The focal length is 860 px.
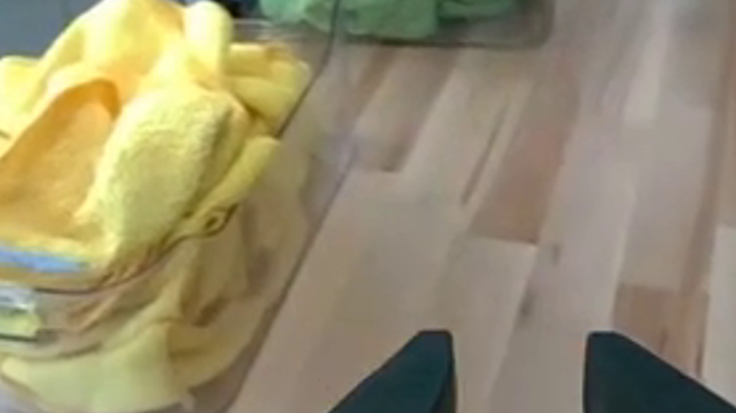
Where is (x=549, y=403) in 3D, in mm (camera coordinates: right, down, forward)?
(80, 87, 369)

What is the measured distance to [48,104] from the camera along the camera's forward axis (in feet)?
1.185

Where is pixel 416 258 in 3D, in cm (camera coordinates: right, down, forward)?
(2.7, 2.7, 45.3)

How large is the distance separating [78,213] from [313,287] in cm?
14.4

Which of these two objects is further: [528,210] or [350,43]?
[350,43]

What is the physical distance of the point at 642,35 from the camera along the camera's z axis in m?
0.581

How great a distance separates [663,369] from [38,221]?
29.0 centimetres

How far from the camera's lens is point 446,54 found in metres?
0.602

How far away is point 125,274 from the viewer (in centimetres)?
32.9

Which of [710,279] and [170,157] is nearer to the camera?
[170,157]

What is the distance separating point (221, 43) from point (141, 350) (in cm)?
14.5

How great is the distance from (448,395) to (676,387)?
0.076 ft

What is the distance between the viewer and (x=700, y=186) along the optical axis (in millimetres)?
457

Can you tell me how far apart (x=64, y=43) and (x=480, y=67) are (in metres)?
0.267

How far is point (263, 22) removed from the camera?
0.647 metres

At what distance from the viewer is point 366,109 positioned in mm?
565

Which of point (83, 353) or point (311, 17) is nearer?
point (83, 353)

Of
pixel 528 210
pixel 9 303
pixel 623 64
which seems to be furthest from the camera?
pixel 623 64

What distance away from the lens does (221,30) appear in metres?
0.413

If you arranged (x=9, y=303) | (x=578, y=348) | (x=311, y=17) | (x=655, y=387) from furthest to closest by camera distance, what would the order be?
(x=311, y=17) → (x=578, y=348) → (x=9, y=303) → (x=655, y=387)

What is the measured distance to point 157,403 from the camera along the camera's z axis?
1.234 ft

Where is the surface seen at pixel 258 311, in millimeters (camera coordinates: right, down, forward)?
(-52, 51, 425)

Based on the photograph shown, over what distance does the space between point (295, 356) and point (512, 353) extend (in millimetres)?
104
